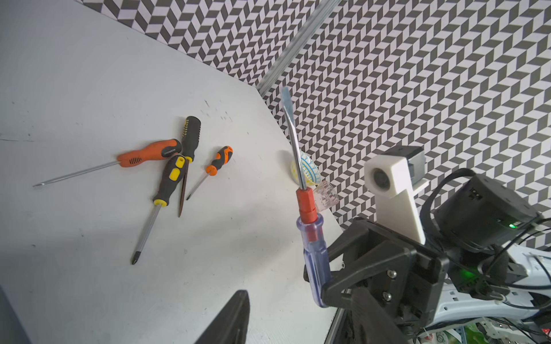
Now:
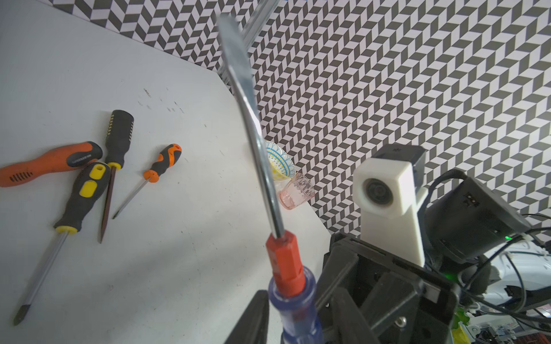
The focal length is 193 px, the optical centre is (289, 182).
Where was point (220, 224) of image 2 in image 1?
[259, 217]
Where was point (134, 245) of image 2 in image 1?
[200, 222]
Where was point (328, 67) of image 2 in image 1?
[358, 87]
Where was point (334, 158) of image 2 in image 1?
[357, 170]
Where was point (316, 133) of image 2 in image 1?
[342, 146]
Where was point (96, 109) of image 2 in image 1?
[174, 115]
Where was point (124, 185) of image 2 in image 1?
[193, 176]
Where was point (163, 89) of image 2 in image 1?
[217, 101]
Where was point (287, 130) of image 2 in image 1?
[315, 142]
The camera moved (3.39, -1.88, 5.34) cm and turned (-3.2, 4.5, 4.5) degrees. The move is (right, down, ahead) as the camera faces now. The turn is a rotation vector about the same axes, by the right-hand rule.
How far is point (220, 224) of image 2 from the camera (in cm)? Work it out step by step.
Match in image 1: (259, 217)
Lens distortion: small
With the camera's turn undone = (259, 217) rotated by (3.2, -4.5, -4.5) degrees = (246, 209)
Disparity in x = 246 - 220 = 26 px
Pixels from centre = 246 - 289 = -43 px
Depth = (focal length × move right - pixels from centre × move ahead) / disparity = (193 × 3.39 - (-43) × 5.34) / 26 = (654.27 - (-229.62)) / 26 = 883.89 / 26 = 34.0 cm
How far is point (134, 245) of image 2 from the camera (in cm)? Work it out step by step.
Match in image 1: (200, 222)
Lens distortion: small
With the camera's turn undone = (200, 222) rotated by (3.2, -4.5, -4.5) degrees = (185, 220)
Disparity in x = 185 - 134 = 51 px
Pixels from centre = 185 - 289 = -104 px
Depth = (focal length × move right - pixels from centre × move ahead) / disparity = (193 × 3.39 - (-104) × 5.34) / 51 = (654.27 - (-555.36)) / 51 = 1209.63 / 51 = 23.7 cm
